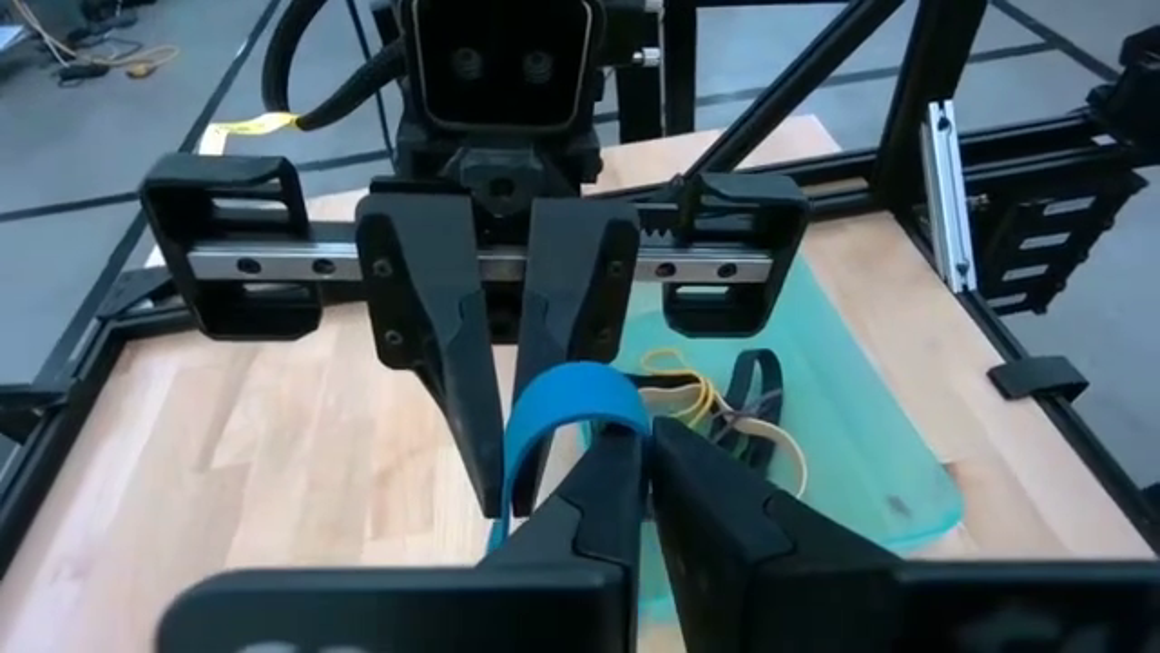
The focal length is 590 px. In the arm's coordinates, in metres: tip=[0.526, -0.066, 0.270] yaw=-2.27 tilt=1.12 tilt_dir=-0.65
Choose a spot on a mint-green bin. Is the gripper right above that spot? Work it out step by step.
Mint-green bin: at (883, 490)
Going straight down, the gripper lands at: (639, 435)
Offset right in the picture ~ 0.153 m
Offset up in the picture ~ 0.122 m (as if seen from straight overhead; perspective puts the point's pixel below the landing spot)
Picture right, in the arm's axes = (cos(yaw), sin(yaw)) = (cos(-2.27), sin(-2.27)) = (-0.644, -0.765)
Picture up, in the arm's axes = (-sin(yaw), cos(yaw)) = (0.765, -0.644)
Move = offset right * picture right + offset up * picture up = 0.153 * (-0.644, -0.765) + 0.122 * (0.765, -0.644) = (-0.005, -0.196) m
Target = tip + move = (0.526, -0.066) + (-0.005, -0.196) = (0.521, -0.262) m
Distance to move = sqrt((-0.005)**2 + (-0.196)**2) = 0.196 m
Lined up (within 0.02 m)? 0.196 >= 0.02, so no
